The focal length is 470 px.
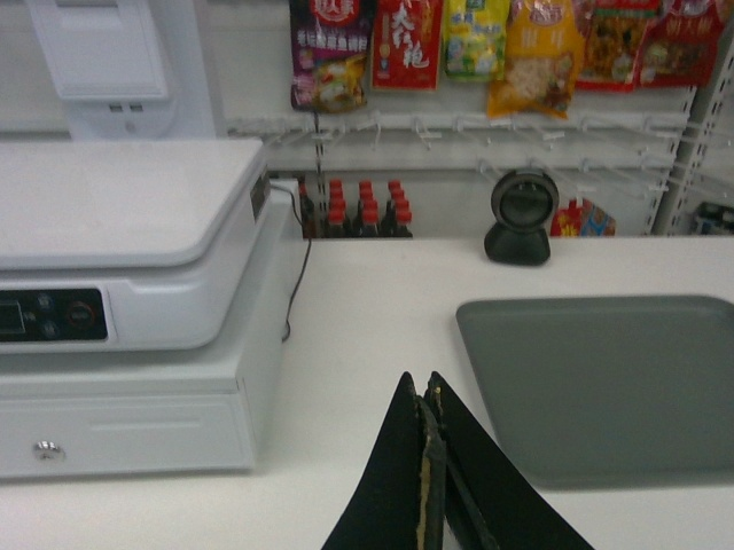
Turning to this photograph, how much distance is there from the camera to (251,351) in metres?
0.351

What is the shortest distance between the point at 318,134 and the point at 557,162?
57.2cm

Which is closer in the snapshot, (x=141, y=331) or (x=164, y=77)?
(x=141, y=331)

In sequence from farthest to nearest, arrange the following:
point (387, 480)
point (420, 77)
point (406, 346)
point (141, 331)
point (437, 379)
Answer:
point (420, 77) > point (406, 346) > point (141, 331) > point (437, 379) > point (387, 480)

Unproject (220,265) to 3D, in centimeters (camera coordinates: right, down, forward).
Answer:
(-10.8, -1.4, 32.1)

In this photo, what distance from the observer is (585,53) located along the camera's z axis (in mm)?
964

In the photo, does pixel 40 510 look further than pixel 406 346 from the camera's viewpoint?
No

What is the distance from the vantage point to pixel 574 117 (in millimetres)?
1053

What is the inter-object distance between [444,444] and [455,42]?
1.020 metres

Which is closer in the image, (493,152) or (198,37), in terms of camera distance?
(198,37)

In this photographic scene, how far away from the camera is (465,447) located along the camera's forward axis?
0.076m

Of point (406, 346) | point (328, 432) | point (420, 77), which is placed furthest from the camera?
point (420, 77)

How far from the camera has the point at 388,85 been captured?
3.235 feet

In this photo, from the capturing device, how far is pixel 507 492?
6.8cm

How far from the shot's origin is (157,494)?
13.56 inches

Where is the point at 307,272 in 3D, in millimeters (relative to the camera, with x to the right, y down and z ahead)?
(-96, -18, 644)

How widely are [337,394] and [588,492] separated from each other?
0.223 metres

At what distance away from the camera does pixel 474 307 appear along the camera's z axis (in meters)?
0.547

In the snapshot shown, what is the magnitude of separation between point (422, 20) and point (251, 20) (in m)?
0.348

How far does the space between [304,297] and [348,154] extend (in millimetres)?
587

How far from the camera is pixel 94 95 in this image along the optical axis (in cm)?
51.4

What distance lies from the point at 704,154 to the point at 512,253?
0.807 m

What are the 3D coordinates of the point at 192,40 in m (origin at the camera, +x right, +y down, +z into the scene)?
(-0.208, -0.276, 0.520)
